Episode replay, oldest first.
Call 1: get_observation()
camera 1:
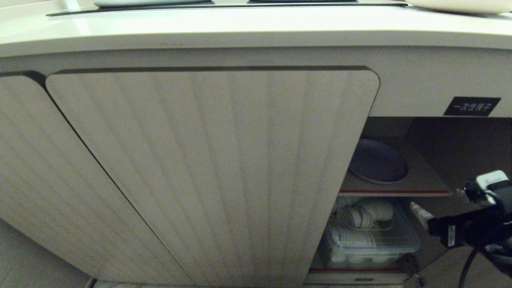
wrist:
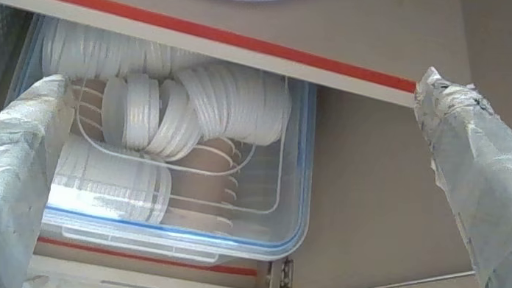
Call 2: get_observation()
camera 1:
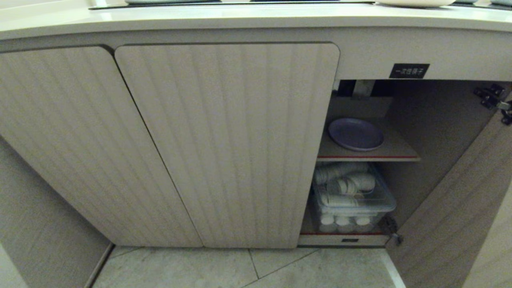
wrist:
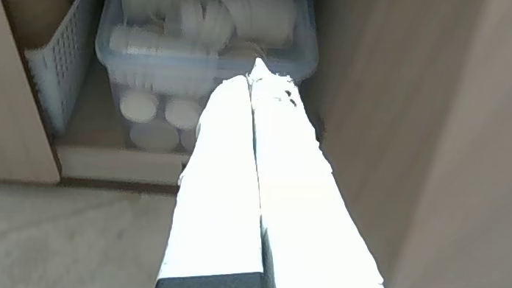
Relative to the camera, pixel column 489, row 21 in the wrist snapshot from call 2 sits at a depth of 0.33 m.
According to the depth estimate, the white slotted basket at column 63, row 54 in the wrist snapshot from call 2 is 0.70 m from the camera.
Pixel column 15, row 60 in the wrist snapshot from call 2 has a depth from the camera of 0.54 m.
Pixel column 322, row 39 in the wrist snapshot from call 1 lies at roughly 0.31 m from the camera.
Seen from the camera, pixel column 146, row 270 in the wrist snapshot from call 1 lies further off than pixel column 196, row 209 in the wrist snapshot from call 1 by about 0.14 m.
